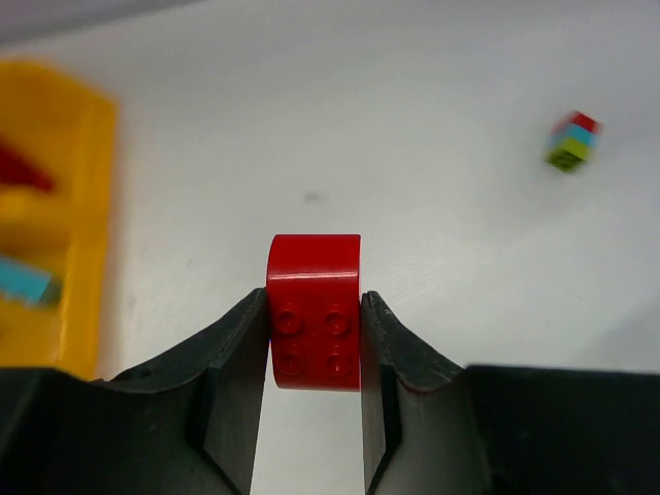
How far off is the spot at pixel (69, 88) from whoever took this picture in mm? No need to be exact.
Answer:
328 mm
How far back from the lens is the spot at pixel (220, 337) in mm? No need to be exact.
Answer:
97 mm
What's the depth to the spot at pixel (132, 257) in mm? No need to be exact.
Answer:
362 mm
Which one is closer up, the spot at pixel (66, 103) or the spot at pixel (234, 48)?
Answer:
the spot at pixel (66, 103)
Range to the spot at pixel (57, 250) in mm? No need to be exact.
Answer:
328 mm
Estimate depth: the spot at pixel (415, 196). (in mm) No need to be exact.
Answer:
426 mm
